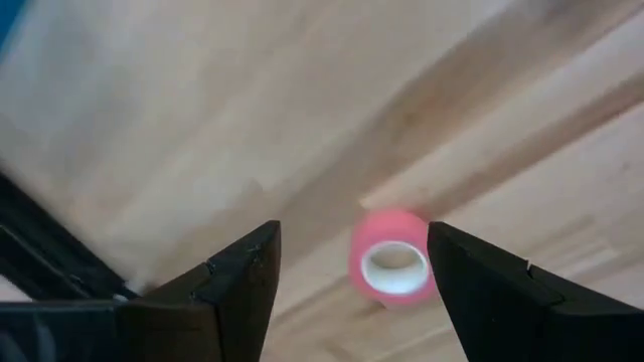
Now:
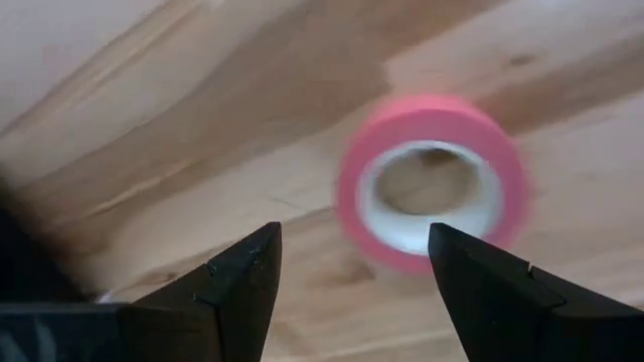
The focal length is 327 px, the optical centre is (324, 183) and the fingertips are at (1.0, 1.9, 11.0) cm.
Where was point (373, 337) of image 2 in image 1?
[391, 347]
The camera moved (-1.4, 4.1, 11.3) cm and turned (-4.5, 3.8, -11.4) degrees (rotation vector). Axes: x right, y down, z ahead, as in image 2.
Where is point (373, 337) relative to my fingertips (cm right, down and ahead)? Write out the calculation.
Match in image 1: (391, 347)
Lens distortion: small
Corrected for the turn = (391, 347) rotated by (4.5, -3.8, 11.4) degrees = (337, 322)
Shift in x = 337 − 373 = -36 px
Pixels from centre = 337 − 324 = 13 px
Depth = (focal length × move right − pixels from centre × move ahead) ÷ shift = (327 × (-1.4) − 13 × 11.3) ÷ (-36) = (-457.8 − 146.9) ÷ (-36) = -604.7 ÷ (-36) = 16.8 cm
Right of the camera = (x − centre x) × depth ÷ focal length = (373 − 324) × 16.8 ÷ 327 = 2.5 cm
Down from the camera = (y − centre y) × depth ÷ focal length = (337 − 183) × 16.8 ÷ 327 = 7.9 cm
From the fingertips = (right, down, depth) − fingertips = (2.5, 7.9, 16.8) − (1.0, 1.9, 11.0) = (1.5, 6.0, 5.8) cm
Would closing now pinch that exact spot? no
